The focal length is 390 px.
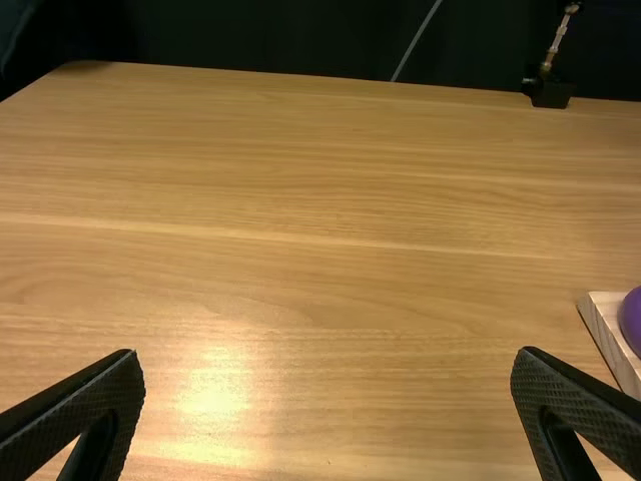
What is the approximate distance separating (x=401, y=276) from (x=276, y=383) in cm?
12.1

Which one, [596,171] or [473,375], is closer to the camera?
[473,375]

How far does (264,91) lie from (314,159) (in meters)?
0.181

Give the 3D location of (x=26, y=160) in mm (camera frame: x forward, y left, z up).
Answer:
(375, 288, 75)

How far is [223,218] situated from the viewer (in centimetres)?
32.6

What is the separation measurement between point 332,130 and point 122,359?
40.7 centimetres

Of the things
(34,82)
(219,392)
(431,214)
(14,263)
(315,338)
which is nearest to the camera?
(219,392)

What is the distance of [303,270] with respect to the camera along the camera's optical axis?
28.9 centimetres

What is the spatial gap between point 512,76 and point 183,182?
0.508 metres

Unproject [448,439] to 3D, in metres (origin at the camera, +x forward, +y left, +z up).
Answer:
(0.204, -0.065, -0.106)

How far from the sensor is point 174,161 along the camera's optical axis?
15.24 inches

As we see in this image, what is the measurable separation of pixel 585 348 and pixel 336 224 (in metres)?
0.195

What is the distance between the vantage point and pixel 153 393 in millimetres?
214

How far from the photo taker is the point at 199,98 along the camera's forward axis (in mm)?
497

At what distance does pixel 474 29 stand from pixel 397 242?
0.411m

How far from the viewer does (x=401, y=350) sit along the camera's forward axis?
0.243 metres

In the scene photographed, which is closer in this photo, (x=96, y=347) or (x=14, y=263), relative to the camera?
(x=96, y=347)

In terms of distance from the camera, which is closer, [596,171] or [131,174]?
[131,174]

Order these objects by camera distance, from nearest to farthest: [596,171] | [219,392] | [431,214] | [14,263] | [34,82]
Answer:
[219,392] → [14,263] → [431,214] → [596,171] → [34,82]

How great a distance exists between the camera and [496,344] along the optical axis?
250 millimetres

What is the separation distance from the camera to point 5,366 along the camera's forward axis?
221mm

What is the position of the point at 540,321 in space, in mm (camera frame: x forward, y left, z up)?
(265, -148, -56)

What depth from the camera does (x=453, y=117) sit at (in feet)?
1.630
